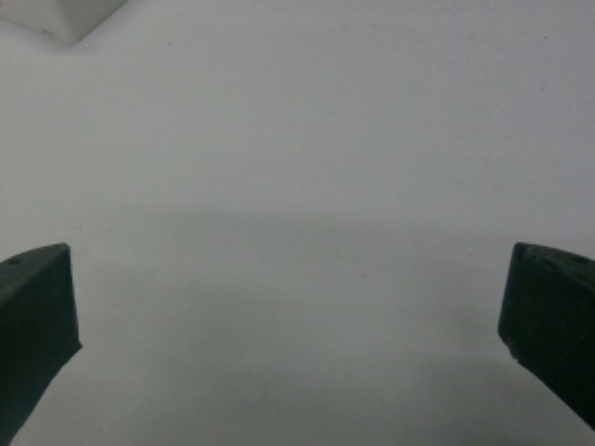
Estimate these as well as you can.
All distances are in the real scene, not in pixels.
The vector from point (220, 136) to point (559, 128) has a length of 0.115 m.
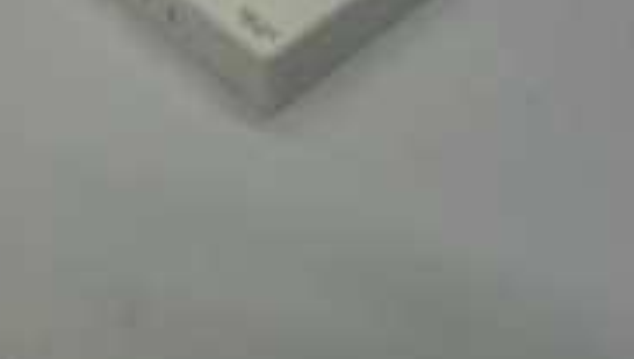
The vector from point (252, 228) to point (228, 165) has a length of 0.022 m.
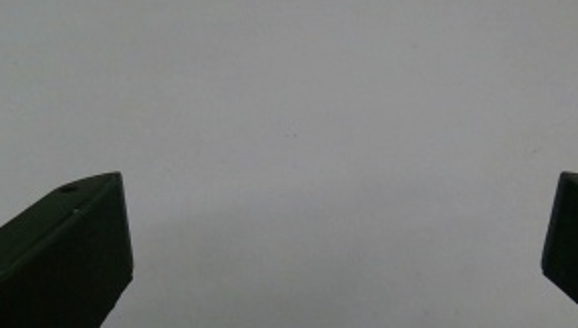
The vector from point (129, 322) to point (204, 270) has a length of 0.027 m.
